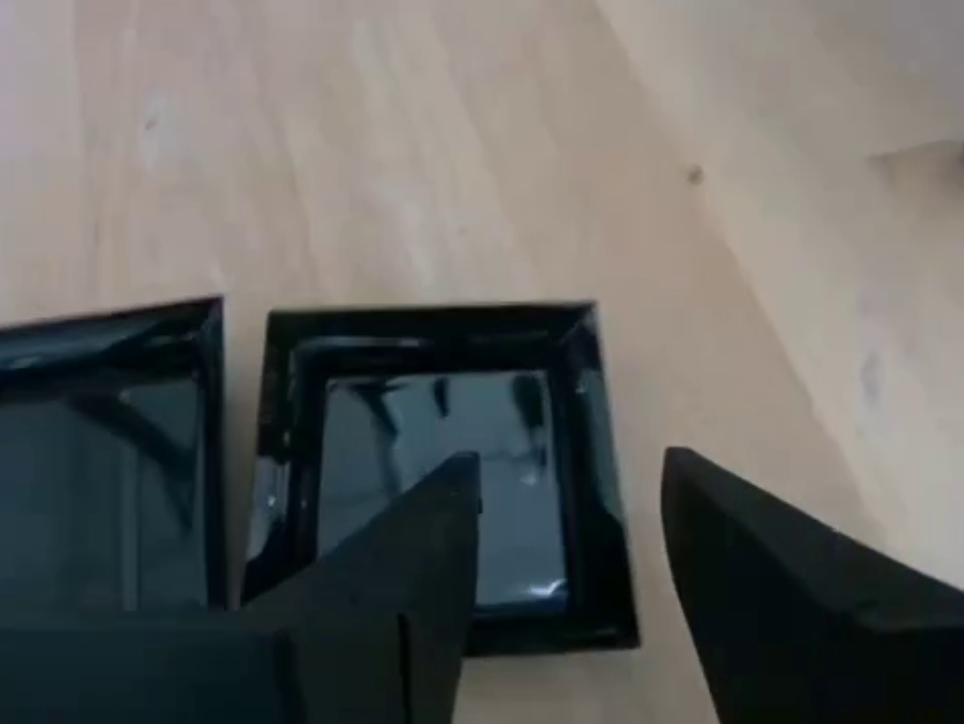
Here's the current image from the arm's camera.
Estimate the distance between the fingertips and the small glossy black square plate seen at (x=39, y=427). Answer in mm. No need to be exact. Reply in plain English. Around 97 mm, I'd say.
